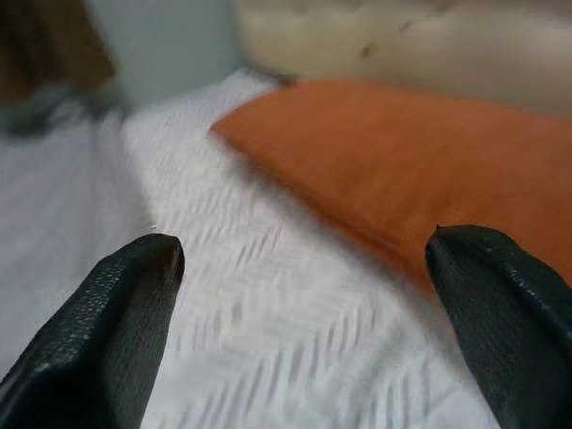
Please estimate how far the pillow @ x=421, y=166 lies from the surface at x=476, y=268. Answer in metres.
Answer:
roughly 0.262 m
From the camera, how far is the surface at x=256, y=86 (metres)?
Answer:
I'd estimate 0.925 m.
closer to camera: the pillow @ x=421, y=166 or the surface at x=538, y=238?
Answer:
The surface at x=538, y=238.
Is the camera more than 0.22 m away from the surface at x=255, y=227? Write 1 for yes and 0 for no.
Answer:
1
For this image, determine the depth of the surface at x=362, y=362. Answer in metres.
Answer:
Around 0.287 m.
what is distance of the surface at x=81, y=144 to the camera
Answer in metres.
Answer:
0.824 m from the camera.
